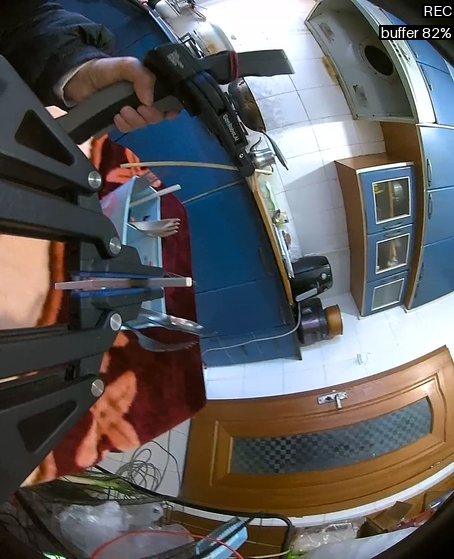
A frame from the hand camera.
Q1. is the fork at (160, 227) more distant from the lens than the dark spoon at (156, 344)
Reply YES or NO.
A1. YES

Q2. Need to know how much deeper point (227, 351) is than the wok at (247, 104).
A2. 832 millimetres

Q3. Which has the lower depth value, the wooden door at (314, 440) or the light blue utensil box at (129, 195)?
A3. the light blue utensil box

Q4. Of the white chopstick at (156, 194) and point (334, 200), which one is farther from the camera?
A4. point (334, 200)

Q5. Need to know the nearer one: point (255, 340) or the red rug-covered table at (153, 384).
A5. the red rug-covered table at (153, 384)

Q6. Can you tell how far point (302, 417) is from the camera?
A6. 990 millimetres

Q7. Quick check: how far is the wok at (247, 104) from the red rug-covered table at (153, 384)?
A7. 969 millimetres

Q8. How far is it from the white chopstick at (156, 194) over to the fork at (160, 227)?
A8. 64 millimetres

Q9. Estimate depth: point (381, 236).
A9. 925 millimetres

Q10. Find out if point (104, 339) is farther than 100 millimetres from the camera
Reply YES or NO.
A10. NO

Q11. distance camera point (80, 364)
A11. 64 millimetres

